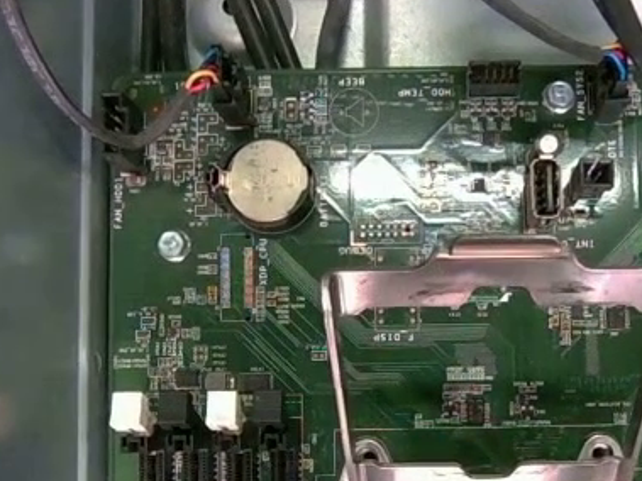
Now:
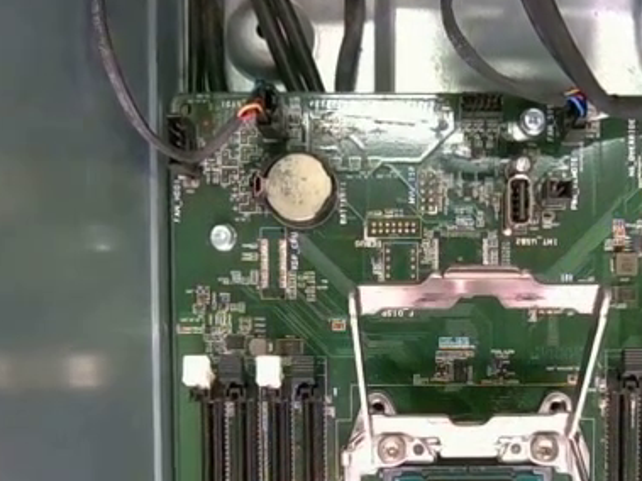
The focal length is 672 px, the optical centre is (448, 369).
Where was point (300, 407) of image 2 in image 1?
[268, 459]
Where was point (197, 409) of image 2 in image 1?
[135, 463]
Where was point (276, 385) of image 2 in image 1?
[234, 429]
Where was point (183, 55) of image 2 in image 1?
[134, 34]
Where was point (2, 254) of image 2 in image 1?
out of view
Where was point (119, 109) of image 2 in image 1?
[33, 77]
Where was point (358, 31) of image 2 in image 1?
[344, 4]
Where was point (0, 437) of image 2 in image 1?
out of view
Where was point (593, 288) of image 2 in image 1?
out of view
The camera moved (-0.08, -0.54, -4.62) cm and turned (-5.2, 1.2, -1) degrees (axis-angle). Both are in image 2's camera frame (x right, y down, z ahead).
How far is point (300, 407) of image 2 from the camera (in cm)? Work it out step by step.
In image 1: (268, 459)
Lens distortion: small
Corrected for the turn = (268, 459) rotated by (5.2, -1.2, 1) degrees = (253, 395)
Shift in x = 253 − 300 = -47 px
Pixels from centre = 253 − 448 = -195 px
Depth = (focal length × move right − pixels from centre × move ahead) / shift = (672 × (-0.08) − (-195) × (-4.62)) / (-47) = (-53.76 − 900.9) / (-47) = -954.66 / (-47) = 20.3 cm
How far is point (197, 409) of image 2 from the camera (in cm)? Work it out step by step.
In image 1: (135, 463)
Lens distortion: small
Corrected for the turn = (135, 463) rotated by (5.2, -1.2, 1) degrees = (119, 396)
Shift in x = 119 − 197 = -78 px
Pixels from centre = 119 − 448 = -329 px
Depth = (focal length × move right − pixels from centre × move ahead) / shift = (672 × (-0.08) − (-329) × (-4.62)) / (-78) = (-53.76 − 1519.98) / (-78) = -1573.74 / (-78) = 20.2 cm
